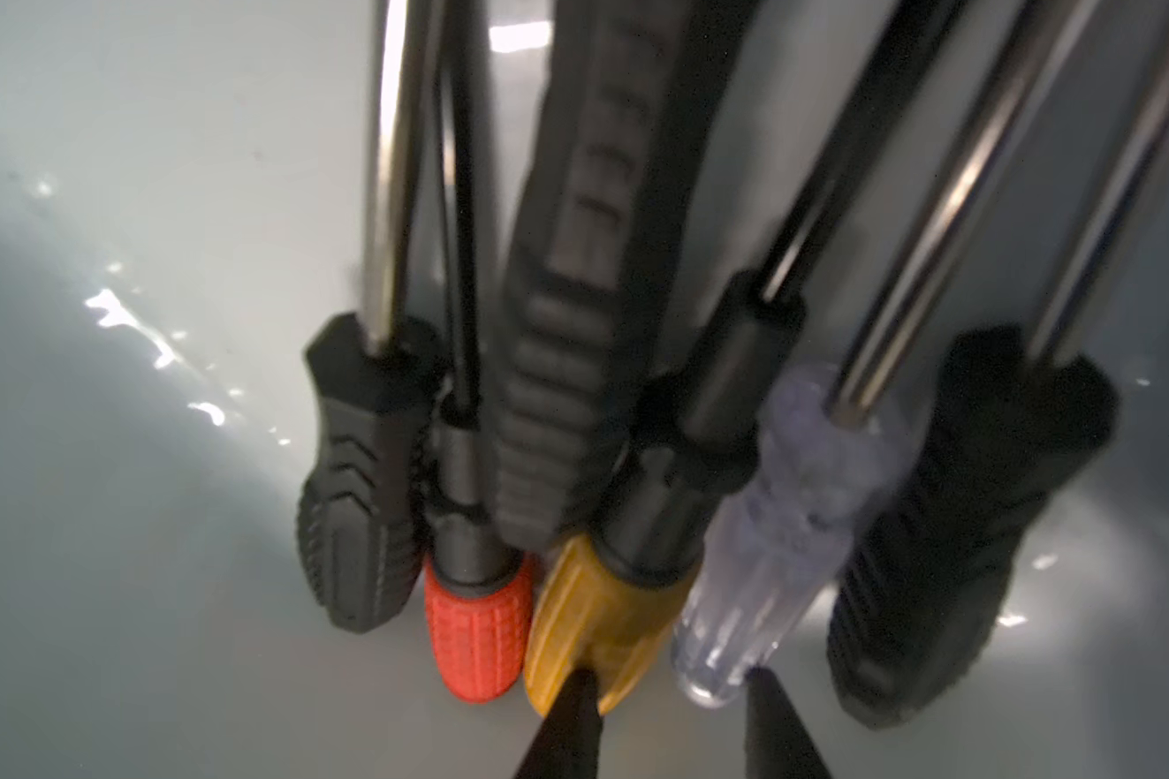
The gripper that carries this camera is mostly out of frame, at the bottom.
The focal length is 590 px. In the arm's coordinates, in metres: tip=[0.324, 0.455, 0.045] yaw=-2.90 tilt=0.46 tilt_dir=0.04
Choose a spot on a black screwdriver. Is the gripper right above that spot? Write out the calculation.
Black screwdriver: pixel (360, 505)
Going straight down, the gripper lands at: (724, 650)
Error right in the image: about -0.048 m
Error up in the image: about 0.034 m
Image right, in the arm's axes = (cos(yaw), sin(yaw)) = (cos(-2.90), sin(-2.90)) = (-0.971, -0.239)
Image up, in the arm's axes = (-sin(yaw), cos(yaw)) = (0.239, -0.971)
Move = error right * image right + error up * image up = -0.048 * (-0.971, -0.239) + 0.034 * (0.239, -0.971) = (0.055, -0.022) m
New position = tip + move = (0.324, 0.455) + (0.055, -0.022) = (0.379, 0.433) m
Length of the move = sqrt(0.055^2 + (-0.022)^2) = 0.059 m
Lined up (within 0.02 m)? 0.059 >= 0.02, so no
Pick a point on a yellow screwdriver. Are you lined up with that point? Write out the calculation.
Yellow screwdriver: pixel (600, 637)
Going straight down, the gripper lands at: (724, 650)
Error right in the image: about -0.015 m
Error up in the image: about 0.012 m
Image right, in the arm's axes = (cos(yaw), sin(yaw)) = (cos(-2.90), sin(-2.90)) = (-0.971, -0.239)
Image up, in the arm's axes = (-sin(yaw), cos(yaw)) = (0.239, -0.971)
Move = error right * image right + error up * image up = -0.015 * (-0.971, -0.239) + 0.012 * (0.239, -0.971) = (0.017, -0.008) m
New position = tip + move = (0.324, 0.455) + (0.017, -0.008) = (0.341, 0.447) m
Length of the move = sqrt(0.017^2 + (-0.008)^2) = 0.019 m
Lined up (within 0.02 m)? 0.019 < 0.02, so yes
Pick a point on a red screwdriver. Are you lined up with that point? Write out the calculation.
Red screwdriver: pixel (475, 637)
Going straight down, the gripper lands at: (724, 650)
Error right in the image: about -0.042 m
Error up in the image: about 0.002 m
Image right, in the arm's axes = (cos(yaw), sin(yaw)) = (cos(-2.90), sin(-2.90)) = (-0.971, -0.239)
Image up, in the arm's axes = (-sin(yaw), cos(yaw)) = (0.239, -0.971)
Move = error right * image right + error up * image up = -0.042 * (-0.971, -0.239) + 0.002 * (0.239, -0.971) = (0.041, 0.008) m
New position = tip + move = (0.324, 0.455) + (0.041, 0.008) = (0.365, 0.463) m
Length of the move = sqrt(0.041^2 + 0.008^2) = 0.042 m
Lined up (within 0.02 m)? 0.042 >= 0.02, so no
